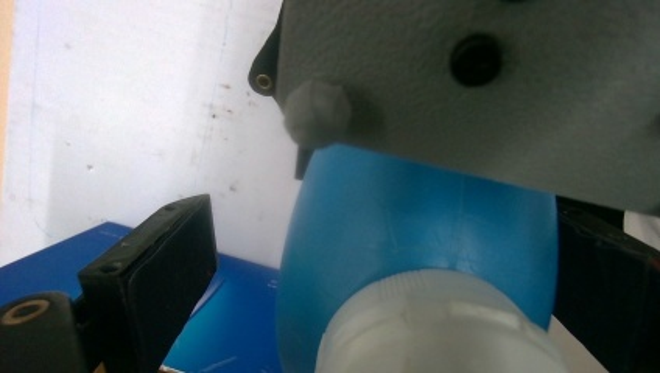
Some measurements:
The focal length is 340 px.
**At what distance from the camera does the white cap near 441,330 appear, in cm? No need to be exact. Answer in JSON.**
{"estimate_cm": 5}

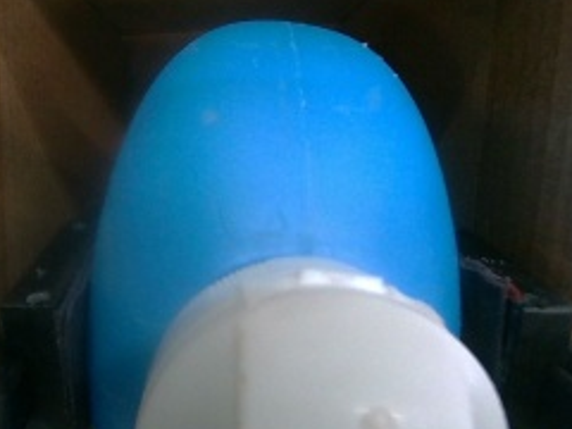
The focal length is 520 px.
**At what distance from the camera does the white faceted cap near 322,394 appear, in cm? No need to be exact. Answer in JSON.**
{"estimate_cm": 5}

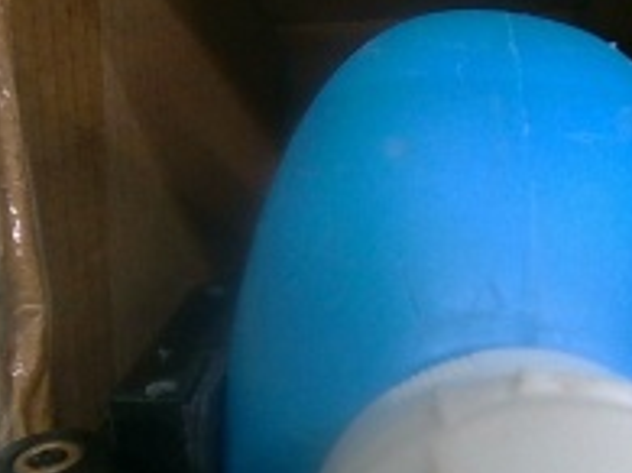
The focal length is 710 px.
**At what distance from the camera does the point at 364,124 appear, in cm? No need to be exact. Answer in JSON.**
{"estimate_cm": 7}

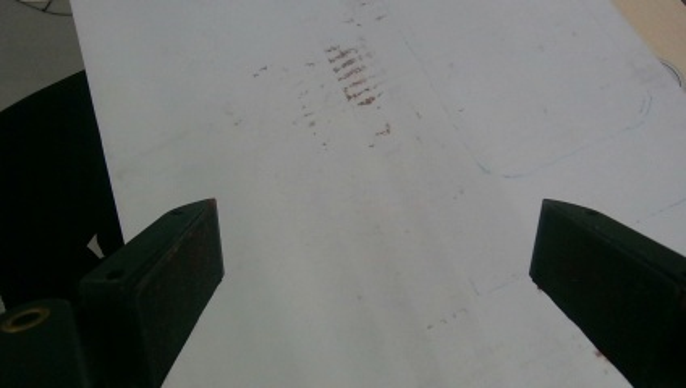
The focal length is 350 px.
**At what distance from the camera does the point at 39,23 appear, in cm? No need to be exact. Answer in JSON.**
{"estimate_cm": 121}

